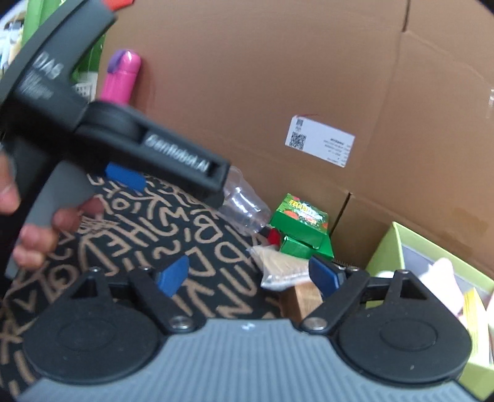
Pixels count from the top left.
- I need the width of the lime-green cardboard box near (295, 218).
- around 0.061m
